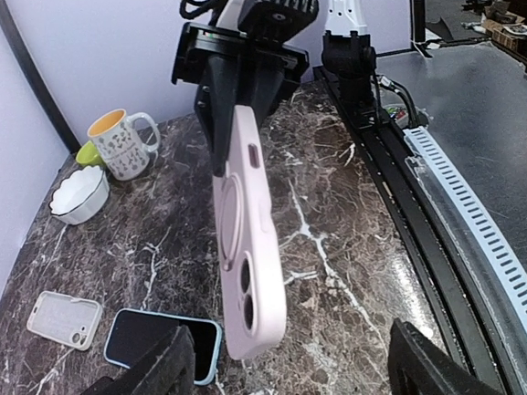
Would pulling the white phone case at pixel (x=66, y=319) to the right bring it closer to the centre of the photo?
Yes.
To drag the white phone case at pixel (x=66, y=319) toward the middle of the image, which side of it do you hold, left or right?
Right.
